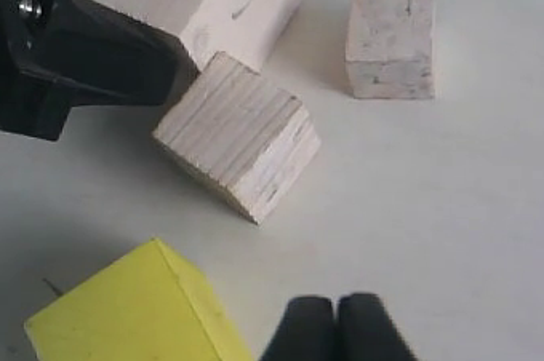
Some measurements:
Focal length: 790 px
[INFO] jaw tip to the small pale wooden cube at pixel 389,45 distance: 24.6 centimetres
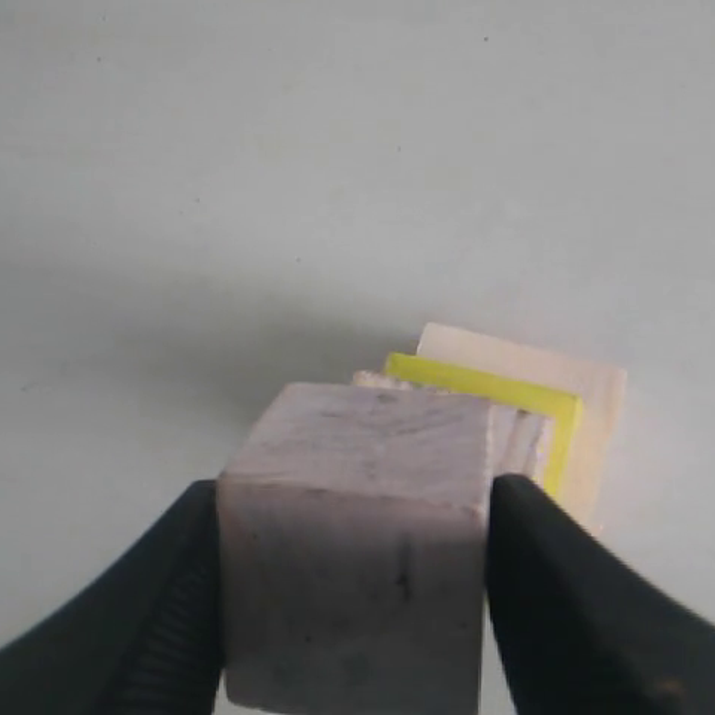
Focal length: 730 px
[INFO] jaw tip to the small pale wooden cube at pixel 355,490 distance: 2.5 centimetres
